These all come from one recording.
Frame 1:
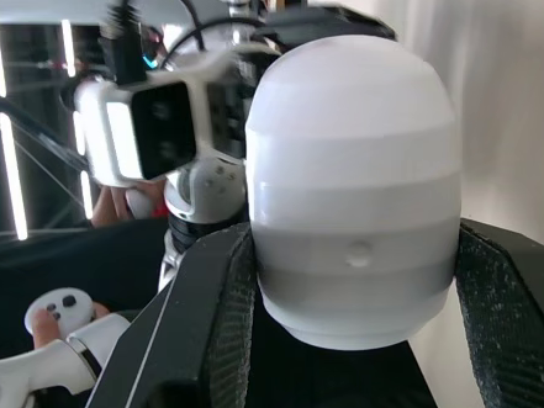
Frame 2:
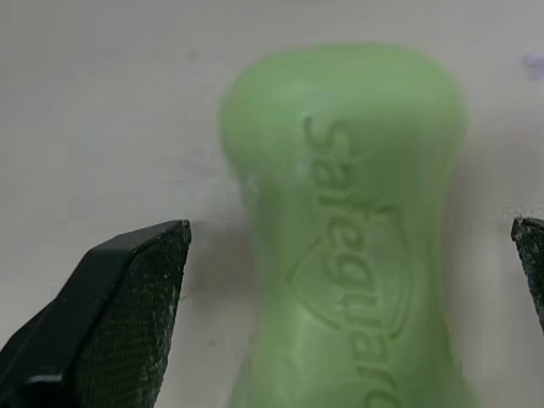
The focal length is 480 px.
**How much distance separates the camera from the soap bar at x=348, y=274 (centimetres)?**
The depth is 8.1 centimetres.

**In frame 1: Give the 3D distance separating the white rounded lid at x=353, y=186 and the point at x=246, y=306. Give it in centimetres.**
approx 2.8 centimetres

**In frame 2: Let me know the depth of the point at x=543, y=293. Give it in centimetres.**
Looks like 8.6 centimetres.

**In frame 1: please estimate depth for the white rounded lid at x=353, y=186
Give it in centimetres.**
8.2 centimetres from the camera.

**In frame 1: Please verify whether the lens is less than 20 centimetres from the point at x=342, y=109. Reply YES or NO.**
YES.

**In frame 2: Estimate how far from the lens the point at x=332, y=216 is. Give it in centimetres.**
Roughly 8.0 centimetres.

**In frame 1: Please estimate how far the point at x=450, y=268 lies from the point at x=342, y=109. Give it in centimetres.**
It comes to 3.7 centimetres.

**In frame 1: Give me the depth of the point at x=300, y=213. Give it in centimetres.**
Its depth is about 8.5 centimetres.

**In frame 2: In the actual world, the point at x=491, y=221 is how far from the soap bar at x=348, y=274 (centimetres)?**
Just about 4.1 centimetres.

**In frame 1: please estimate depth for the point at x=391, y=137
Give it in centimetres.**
Estimated at 8.3 centimetres.

